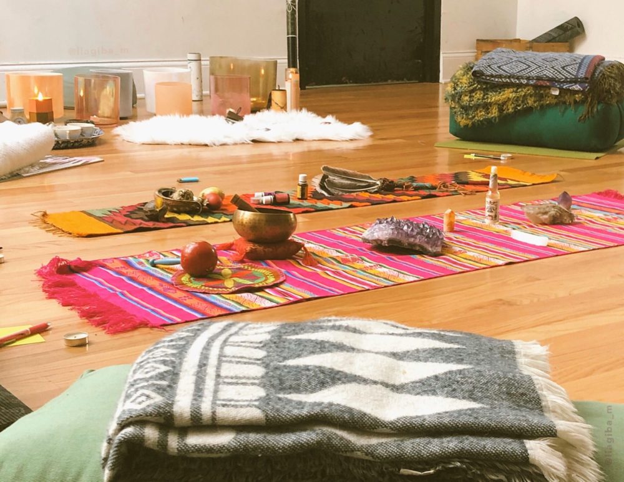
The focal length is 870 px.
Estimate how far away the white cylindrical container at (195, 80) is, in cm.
571.1
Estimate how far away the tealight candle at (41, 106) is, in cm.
410.2
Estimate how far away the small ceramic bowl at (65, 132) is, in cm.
383.2
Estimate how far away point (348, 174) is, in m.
2.988
